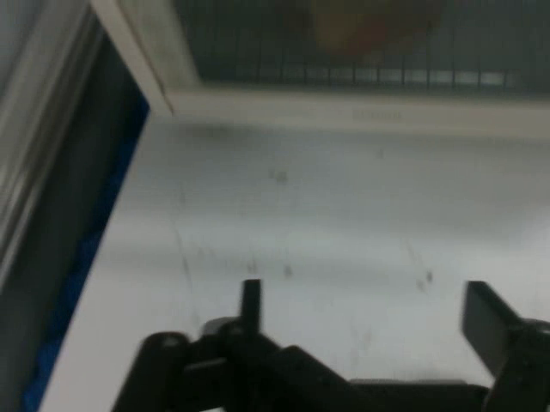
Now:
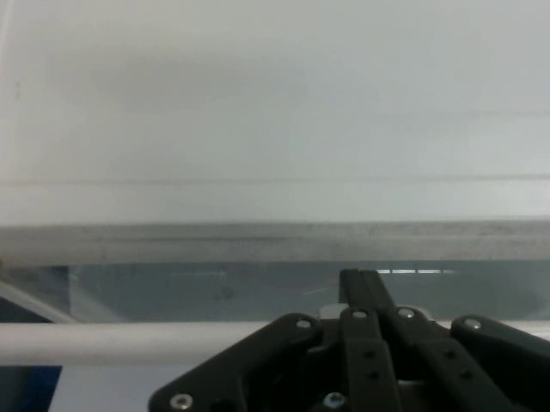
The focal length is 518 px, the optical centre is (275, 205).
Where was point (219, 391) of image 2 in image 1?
on the gripper
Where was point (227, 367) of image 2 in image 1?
on the gripper
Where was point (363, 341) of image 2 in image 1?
on the gripper
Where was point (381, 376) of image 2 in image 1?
on the gripper
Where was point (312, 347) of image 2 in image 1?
moved
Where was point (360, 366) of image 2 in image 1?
on the gripper
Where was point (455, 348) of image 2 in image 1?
on the gripper
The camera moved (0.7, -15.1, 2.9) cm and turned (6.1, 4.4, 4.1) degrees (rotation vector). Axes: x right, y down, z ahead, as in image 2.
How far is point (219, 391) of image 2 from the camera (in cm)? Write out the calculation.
Same point in image 1: it moves with the camera, so can't triangulate
Depth ≈ 10.2 cm
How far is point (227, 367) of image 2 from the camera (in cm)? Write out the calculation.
Same point in image 1: it moves with the camera, so can't triangulate
Depth ≈ 11.2 cm
